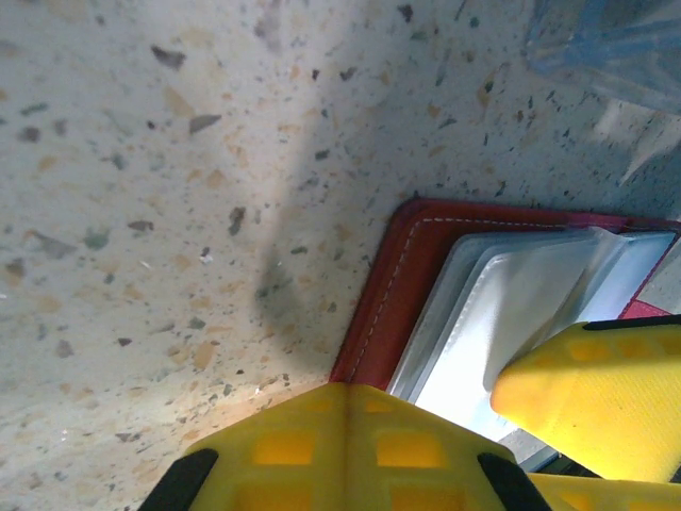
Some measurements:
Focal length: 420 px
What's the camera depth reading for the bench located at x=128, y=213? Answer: 4.9 cm.
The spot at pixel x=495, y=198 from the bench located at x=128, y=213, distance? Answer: 7.2 cm.
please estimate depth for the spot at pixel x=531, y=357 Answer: 12.7 cm.
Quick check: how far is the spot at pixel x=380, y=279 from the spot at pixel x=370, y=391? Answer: 2.4 cm.
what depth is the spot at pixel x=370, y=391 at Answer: 8.4 cm.
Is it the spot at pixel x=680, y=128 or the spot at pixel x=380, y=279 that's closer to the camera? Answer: The spot at pixel x=380, y=279.
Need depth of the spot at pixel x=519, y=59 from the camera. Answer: 7.1 cm.
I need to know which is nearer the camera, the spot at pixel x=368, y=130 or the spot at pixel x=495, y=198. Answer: The spot at pixel x=368, y=130.
